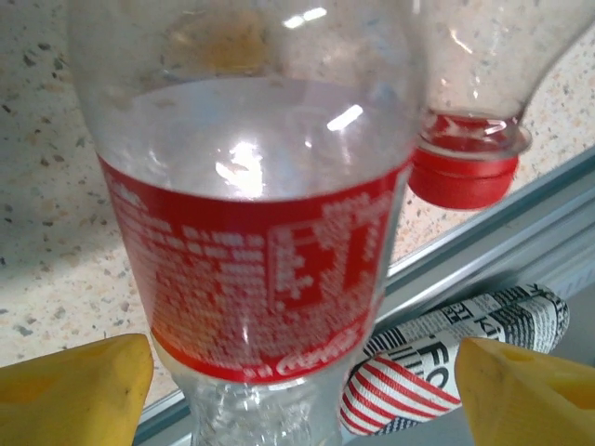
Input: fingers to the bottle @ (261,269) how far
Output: 1.8 in
